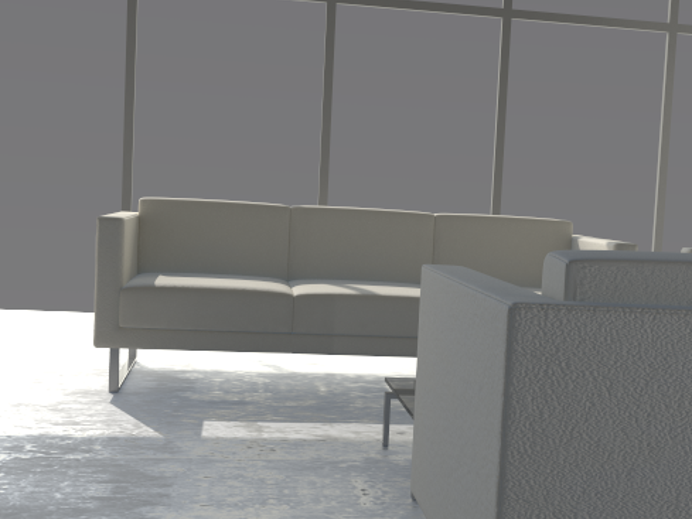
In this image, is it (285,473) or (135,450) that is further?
(135,450)

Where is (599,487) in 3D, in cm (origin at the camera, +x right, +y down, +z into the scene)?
(33, 30, 159)

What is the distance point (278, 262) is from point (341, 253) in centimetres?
25

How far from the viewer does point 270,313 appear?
4344 mm

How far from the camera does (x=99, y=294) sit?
431 centimetres

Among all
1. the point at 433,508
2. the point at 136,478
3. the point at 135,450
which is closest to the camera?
the point at 433,508

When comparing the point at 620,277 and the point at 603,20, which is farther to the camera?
the point at 603,20

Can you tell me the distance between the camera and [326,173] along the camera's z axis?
271 inches

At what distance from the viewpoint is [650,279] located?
65.0 inches

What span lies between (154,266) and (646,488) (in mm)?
3505

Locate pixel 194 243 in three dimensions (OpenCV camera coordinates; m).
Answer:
(-0.57, -0.06, 4.91)

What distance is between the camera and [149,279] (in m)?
4.47

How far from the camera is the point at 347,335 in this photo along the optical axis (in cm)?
439

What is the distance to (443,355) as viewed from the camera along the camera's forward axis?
6.75 feet

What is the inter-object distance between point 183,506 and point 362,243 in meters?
2.25

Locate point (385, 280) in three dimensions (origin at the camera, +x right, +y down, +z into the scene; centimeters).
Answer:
(16, 8, 498)

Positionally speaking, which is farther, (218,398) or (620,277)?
(218,398)

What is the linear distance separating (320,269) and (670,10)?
10.3 ft

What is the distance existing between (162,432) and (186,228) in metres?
1.36

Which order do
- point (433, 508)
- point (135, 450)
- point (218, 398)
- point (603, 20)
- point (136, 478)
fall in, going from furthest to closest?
1. point (603, 20)
2. point (218, 398)
3. point (135, 450)
4. point (136, 478)
5. point (433, 508)

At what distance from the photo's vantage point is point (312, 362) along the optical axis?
5281mm

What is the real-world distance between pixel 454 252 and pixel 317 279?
21.8 inches

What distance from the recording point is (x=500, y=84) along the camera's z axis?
6936 millimetres
